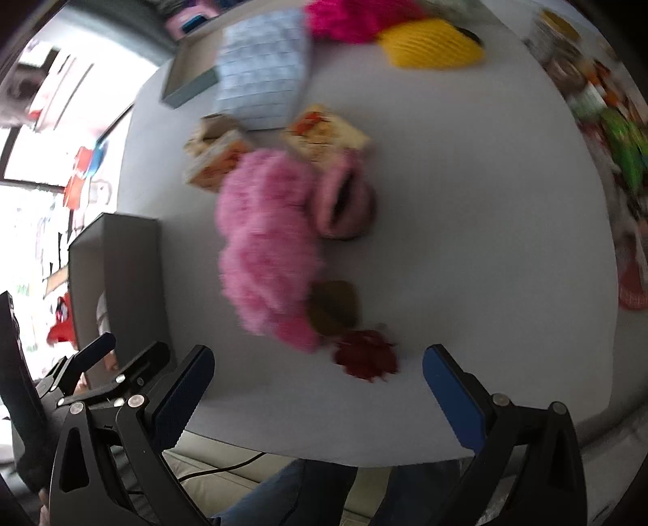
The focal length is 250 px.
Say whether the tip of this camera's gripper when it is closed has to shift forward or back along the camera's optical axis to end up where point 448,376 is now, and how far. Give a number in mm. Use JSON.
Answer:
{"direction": "back", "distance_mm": 46}

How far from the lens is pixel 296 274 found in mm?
186

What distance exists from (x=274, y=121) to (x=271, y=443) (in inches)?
15.24

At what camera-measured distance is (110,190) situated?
0.375 m

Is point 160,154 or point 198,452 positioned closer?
point 160,154

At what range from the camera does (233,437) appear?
0.884ft

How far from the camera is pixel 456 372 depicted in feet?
0.264

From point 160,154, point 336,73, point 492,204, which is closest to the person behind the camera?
point 492,204

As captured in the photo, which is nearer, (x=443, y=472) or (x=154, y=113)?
(x=443, y=472)

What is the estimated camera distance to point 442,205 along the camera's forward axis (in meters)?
0.204

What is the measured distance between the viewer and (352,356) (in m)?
0.201

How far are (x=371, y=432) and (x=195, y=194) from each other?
35.3 centimetres

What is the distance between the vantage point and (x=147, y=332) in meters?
0.261

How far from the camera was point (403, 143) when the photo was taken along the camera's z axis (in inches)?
8.31

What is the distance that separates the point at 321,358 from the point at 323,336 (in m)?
0.030

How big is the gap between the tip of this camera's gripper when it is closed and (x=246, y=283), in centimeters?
8.2

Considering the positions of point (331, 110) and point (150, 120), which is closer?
point (331, 110)

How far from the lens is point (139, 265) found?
0.263 meters

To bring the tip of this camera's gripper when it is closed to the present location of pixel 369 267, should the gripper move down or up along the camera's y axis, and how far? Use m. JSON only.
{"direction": "up", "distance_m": 0.047}

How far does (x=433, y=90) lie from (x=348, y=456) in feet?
1.367

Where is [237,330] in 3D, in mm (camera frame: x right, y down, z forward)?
(-90, 58, 267)

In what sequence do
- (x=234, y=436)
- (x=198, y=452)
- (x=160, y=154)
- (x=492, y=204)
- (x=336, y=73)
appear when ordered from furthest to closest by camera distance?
(x=198, y=452), (x=160, y=154), (x=234, y=436), (x=336, y=73), (x=492, y=204)

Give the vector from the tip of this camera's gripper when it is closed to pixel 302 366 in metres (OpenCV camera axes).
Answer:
(-0.016, 0.053, 0.115)

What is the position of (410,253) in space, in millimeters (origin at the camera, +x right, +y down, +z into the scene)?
(85, -23, 215)

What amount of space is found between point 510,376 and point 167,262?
43.9 centimetres

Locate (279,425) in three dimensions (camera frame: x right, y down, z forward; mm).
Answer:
(-44, 169, 251)

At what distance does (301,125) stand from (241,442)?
383 millimetres
